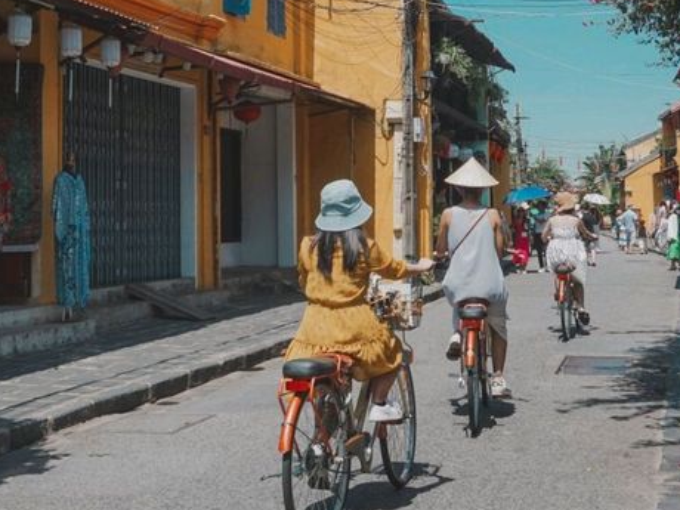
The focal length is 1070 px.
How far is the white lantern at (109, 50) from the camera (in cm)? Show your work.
Opposite edges: (111, 36), (111, 69)
Physical span: about 38.2 cm
Apparent span = 69 - 36 = 33 px
Distance = focal length * physical span / apparent span = 1070 * 38.2 / 33 = 1238.6 cm
